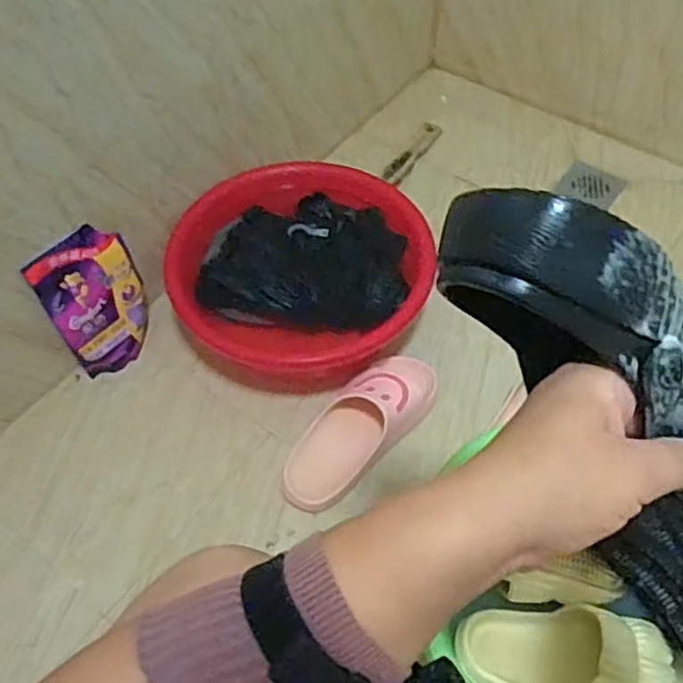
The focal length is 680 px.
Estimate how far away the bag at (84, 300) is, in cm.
92.9
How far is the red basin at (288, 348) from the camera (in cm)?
99.6
